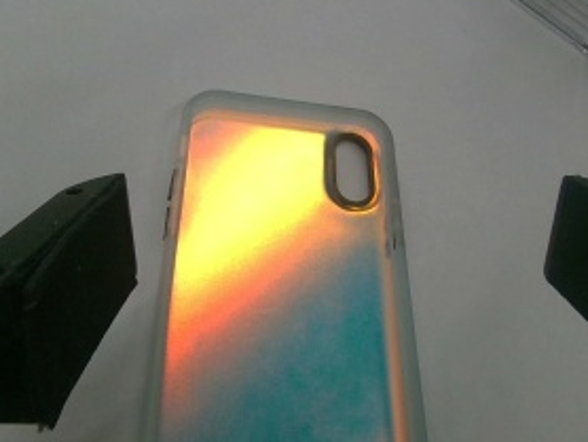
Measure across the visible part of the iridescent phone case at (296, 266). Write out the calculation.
True span: about 7.9 cm
Edge pixels: (161, 266), (405, 266)
Span in the image = 405 - 161 = 244 px
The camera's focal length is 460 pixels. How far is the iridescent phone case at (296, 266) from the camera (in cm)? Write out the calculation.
Distance from the camera = focal length * true span / span in the image = 460 * 7.9 / 244 = 14.9 cm
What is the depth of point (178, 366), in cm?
12.4
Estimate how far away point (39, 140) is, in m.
0.145
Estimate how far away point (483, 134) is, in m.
0.192
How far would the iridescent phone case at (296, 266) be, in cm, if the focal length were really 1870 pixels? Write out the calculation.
Distance from the camera = focal length * true span / span in the image = 1870 * 7.9 / 244 = 60.5 cm
